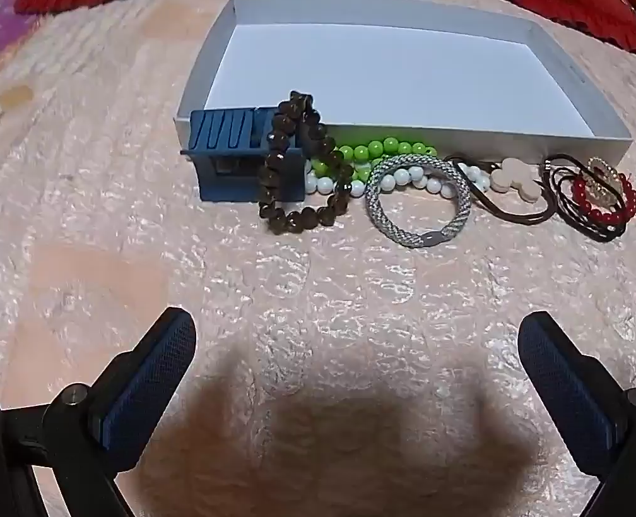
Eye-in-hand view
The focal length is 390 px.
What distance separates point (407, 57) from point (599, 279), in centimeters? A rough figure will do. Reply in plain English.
Point (407, 57) and point (599, 279) sit about 25 cm from each other.
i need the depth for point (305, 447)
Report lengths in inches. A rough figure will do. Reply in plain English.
The camera sees point (305, 447) at a depth of 6 in.
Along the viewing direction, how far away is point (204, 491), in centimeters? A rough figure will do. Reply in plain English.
From the viewpoint of this photo, point (204, 491) is 14 cm away.
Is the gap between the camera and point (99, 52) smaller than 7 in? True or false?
false
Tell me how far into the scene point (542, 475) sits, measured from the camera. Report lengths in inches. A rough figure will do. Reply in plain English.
Point (542, 475) appears at a camera distance of 5 in.
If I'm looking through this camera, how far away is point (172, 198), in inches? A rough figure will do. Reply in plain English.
Point (172, 198) lies at roughly 9 in from the camera.
